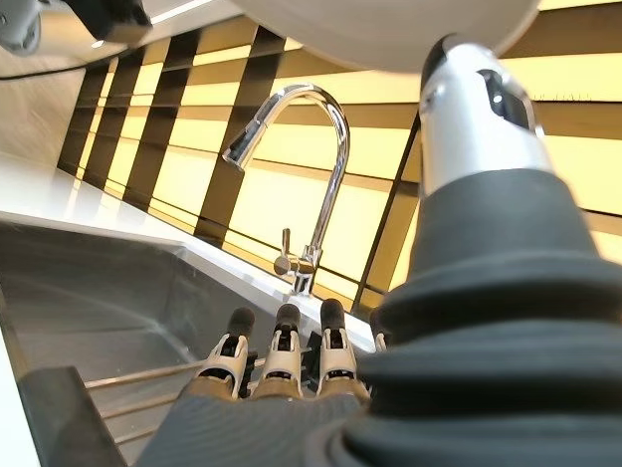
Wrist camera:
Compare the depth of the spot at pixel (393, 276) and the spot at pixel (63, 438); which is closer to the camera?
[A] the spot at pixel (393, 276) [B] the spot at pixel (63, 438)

B

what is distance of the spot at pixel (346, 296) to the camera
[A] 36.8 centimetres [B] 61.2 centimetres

B

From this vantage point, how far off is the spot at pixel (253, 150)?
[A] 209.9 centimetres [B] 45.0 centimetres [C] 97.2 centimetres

B

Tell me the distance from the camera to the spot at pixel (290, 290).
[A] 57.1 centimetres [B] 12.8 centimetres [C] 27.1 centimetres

A

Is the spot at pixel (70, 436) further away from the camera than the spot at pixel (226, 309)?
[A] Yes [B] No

B

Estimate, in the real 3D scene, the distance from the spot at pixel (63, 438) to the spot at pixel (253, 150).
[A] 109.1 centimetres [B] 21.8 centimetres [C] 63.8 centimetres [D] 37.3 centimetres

D

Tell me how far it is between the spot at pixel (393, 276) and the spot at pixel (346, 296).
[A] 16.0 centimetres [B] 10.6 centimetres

B

